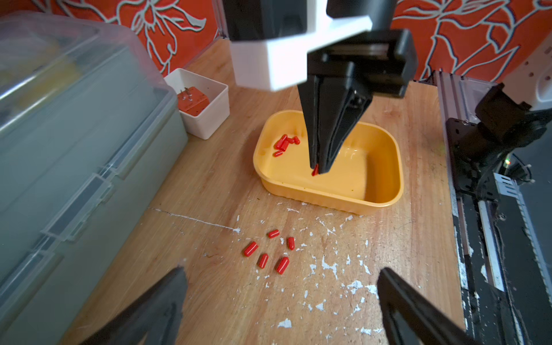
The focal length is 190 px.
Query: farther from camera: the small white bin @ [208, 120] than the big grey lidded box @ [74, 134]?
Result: yes
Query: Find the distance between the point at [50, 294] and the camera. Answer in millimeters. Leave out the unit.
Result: 212
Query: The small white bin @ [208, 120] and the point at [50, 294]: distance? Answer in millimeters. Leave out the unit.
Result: 310
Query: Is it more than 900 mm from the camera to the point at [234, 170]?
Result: no
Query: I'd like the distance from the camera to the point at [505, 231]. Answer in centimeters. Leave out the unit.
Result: 32.8
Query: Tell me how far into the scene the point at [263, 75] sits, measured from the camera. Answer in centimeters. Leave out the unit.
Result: 9.4
